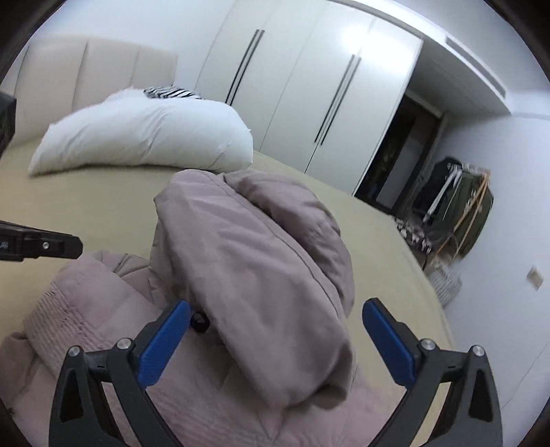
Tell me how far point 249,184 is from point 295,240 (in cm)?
7.5

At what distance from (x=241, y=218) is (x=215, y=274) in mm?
54

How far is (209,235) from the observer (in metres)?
0.164

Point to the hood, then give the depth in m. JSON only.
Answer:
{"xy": [261, 261], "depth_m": 0.155}

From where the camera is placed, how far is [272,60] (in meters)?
1.361

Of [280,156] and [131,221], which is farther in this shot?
[280,156]

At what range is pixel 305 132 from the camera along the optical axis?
1653 mm

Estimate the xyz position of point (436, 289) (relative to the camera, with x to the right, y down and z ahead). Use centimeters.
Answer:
(134.6, 41.9, 136.0)

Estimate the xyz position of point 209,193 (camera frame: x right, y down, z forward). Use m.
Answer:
(-0.064, -0.044, 0.195)

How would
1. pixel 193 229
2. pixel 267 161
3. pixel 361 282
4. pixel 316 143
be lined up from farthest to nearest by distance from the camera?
pixel 316 143 → pixel 267 161 → pixel 361 282 → pixel 193 229

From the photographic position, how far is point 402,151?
2.754 metres

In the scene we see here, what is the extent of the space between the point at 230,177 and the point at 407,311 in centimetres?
53.5

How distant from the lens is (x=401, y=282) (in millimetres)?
574

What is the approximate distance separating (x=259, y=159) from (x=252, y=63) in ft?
3.871

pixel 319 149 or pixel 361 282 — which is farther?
pixel 319 149

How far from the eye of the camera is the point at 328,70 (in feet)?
4.371

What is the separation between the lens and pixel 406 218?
2.131 meters

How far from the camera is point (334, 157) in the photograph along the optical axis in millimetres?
1710
